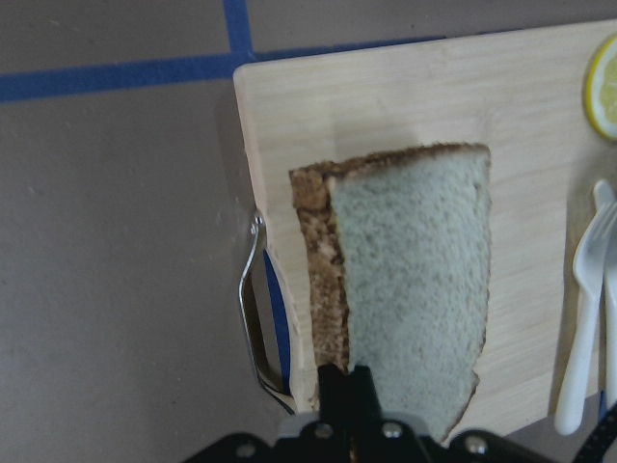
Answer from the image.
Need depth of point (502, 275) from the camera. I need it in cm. 25.5 centimetres.
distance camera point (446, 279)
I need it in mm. 181 millimetres.
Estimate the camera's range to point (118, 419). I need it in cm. 21.2 centimetres.
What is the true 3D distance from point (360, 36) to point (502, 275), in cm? 15.1 centimetres.
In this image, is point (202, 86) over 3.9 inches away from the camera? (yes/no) Yes.
